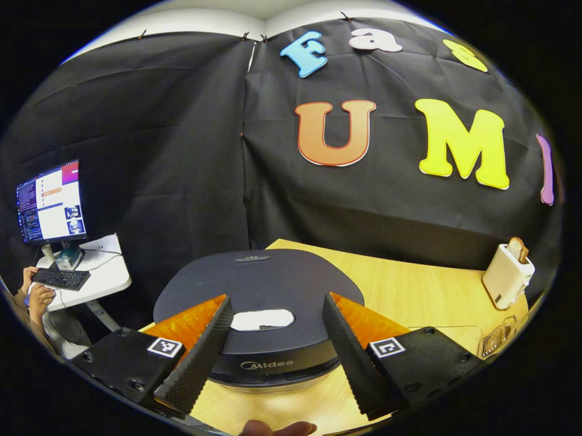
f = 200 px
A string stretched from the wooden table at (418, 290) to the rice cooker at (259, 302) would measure 47cm.
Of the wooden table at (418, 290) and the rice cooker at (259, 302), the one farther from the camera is the wooden table.
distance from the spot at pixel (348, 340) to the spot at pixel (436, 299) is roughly 48cm
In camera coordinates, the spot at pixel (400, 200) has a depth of 52cm.
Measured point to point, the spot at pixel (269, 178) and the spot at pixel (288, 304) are 68cm apart.
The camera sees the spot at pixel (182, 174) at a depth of 71cm.
